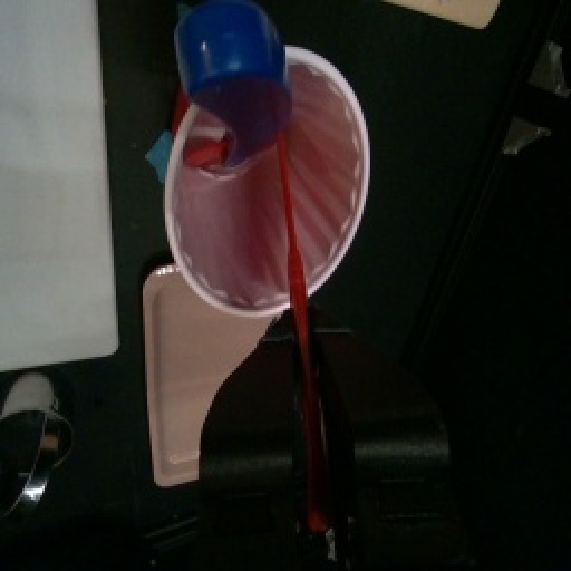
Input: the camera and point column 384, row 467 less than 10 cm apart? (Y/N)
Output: Y
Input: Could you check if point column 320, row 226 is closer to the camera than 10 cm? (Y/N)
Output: N
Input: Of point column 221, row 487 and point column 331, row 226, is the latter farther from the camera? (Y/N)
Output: Y
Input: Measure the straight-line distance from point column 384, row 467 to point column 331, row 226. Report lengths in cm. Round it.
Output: 17
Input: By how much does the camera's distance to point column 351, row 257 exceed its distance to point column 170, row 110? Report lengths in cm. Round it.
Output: 14
